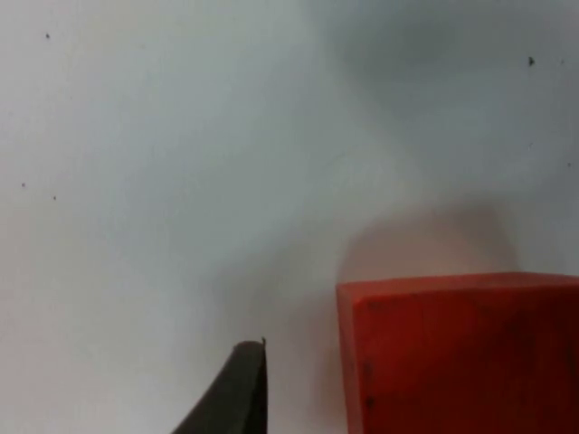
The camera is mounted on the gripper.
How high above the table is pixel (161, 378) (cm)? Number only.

0.0

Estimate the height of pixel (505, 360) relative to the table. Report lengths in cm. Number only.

4.5

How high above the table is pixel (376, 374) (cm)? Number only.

4.5

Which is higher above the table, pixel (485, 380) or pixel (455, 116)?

pixel (485, 380)

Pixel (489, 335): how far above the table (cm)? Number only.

4.5

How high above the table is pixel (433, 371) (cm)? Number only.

4.5

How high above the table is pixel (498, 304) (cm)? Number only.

4.5

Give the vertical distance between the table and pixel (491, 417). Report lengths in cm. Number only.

4.4

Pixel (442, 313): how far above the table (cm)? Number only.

4.5

